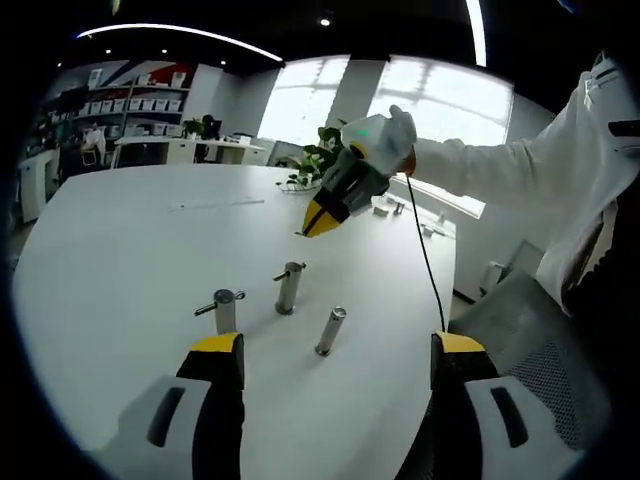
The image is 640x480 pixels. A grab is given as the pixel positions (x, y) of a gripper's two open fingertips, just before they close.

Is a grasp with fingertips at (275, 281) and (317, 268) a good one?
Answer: No

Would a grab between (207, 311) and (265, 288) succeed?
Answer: No

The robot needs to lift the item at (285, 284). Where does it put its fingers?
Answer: [[261, 284], [312, 292]]

